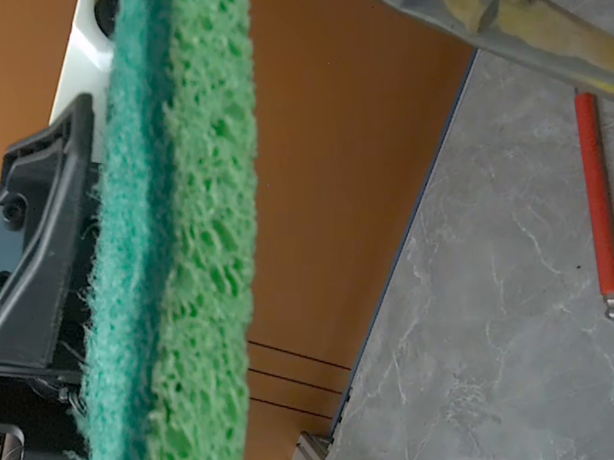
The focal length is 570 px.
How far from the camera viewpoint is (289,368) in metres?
0.81

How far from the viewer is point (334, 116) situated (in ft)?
2.51

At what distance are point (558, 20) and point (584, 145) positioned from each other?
0.728 ft

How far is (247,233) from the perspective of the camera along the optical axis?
0.09 m

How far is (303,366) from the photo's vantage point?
81.4cm

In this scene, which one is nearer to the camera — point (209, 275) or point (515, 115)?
point (209, 275)

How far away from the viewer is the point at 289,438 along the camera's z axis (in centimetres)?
83.1

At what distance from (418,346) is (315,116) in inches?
11.21

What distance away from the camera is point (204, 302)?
0.08 meters

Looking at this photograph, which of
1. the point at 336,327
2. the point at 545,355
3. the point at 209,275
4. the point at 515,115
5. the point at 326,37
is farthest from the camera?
the point at 336,327

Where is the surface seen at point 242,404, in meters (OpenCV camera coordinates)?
(-0.009, 0.023, 0.080)

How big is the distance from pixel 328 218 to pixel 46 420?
1.828ft

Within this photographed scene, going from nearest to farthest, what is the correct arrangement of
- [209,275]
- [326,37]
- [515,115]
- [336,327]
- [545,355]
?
[209,275]
[545,355]
[515,115]
[326,37]
[336,327]

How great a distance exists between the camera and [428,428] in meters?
0.65

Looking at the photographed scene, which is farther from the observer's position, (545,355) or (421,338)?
(421,338)

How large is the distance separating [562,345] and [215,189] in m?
0.53

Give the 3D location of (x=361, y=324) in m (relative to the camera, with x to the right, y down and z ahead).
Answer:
(0.065, 0.124, 0.834)

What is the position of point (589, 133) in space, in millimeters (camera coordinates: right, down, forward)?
(228, -74, 586)

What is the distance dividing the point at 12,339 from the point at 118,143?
80 millimetres

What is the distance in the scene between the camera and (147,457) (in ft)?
0.25

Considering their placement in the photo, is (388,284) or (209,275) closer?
(209,275)

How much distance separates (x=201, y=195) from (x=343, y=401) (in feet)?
2.64

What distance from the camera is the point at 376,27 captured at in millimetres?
766
